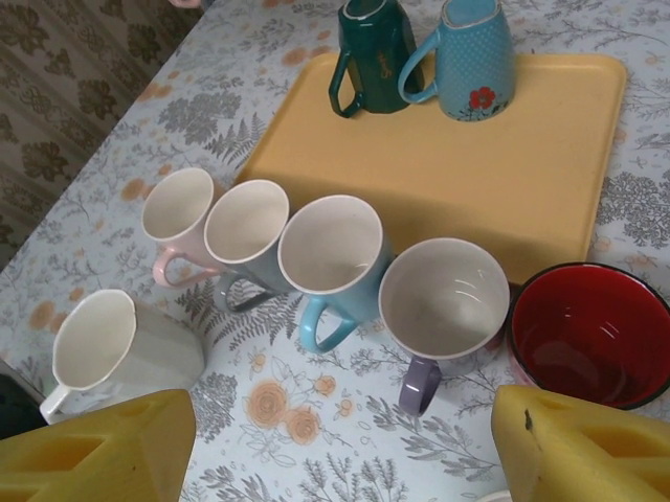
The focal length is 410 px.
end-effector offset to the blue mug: 127 millimetres right / 75 millimetres up / 345 millimetres forward
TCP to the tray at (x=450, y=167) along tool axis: 345 millimetres
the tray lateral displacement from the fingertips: 117 millimetres right
